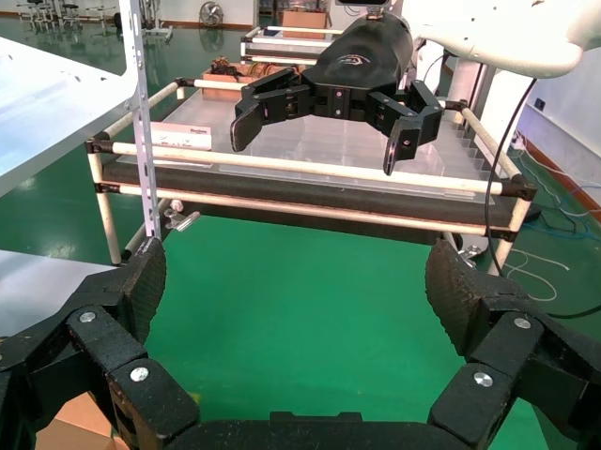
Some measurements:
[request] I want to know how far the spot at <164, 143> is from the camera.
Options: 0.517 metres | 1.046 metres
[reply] 1.046 metres
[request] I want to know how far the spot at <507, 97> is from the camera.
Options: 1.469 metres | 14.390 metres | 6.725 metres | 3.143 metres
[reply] 1.469 metres
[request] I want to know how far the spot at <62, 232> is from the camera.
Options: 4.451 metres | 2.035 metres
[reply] 2.035 metres
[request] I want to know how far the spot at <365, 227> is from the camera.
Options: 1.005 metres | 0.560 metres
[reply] 1.005 metres
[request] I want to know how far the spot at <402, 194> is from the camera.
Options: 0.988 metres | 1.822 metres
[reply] 0.988 metres
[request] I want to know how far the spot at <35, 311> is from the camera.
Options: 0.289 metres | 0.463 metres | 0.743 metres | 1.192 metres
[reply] 0.743 metres
